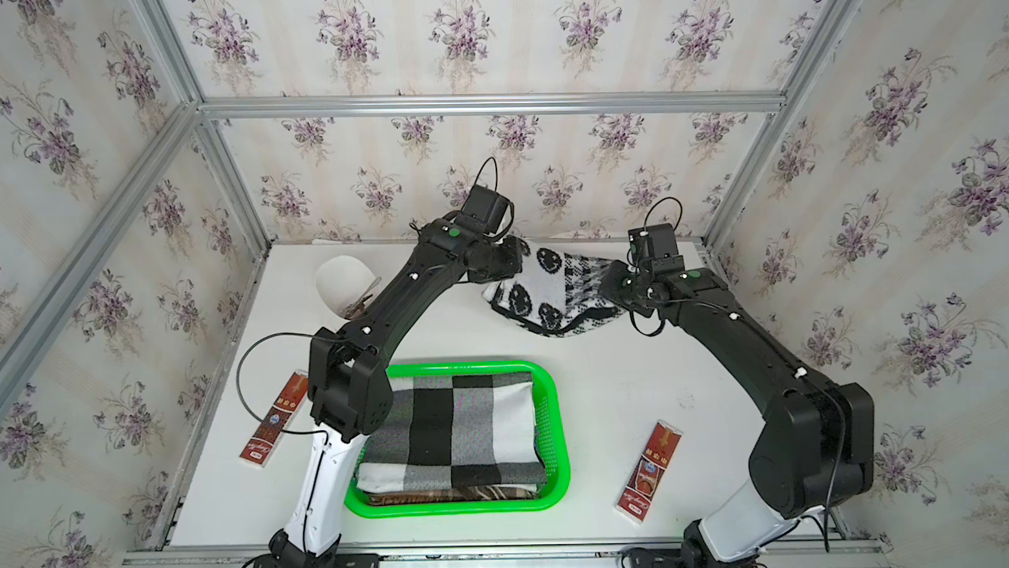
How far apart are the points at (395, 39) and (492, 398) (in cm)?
70.5
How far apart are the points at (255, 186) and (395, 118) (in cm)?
39.4
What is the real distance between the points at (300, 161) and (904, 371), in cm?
120.6
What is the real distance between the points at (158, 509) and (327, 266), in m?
0.53
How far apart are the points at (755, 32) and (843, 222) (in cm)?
39.0
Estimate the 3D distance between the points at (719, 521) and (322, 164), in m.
1.01
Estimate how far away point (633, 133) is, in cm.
105.6
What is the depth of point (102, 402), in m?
0.74
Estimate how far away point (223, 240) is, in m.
1.11
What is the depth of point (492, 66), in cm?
93.6
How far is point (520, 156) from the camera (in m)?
1.10
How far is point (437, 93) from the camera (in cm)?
97.4
